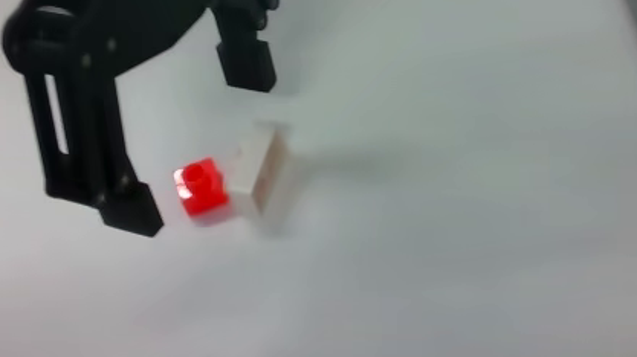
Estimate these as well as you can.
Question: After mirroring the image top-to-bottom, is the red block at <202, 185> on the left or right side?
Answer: left

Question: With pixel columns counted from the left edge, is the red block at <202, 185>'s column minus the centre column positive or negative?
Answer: negative

